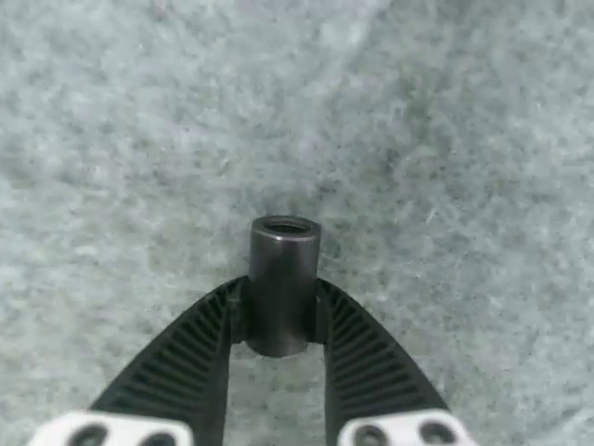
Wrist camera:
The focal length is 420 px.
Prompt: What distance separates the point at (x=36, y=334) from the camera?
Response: 125 millimeters

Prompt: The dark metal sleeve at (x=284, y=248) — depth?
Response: 109 millimeters

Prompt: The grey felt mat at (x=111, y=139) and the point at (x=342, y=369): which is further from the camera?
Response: the grey felt mat at (x=111, y=139)

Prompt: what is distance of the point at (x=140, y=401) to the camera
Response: 82 millimeters

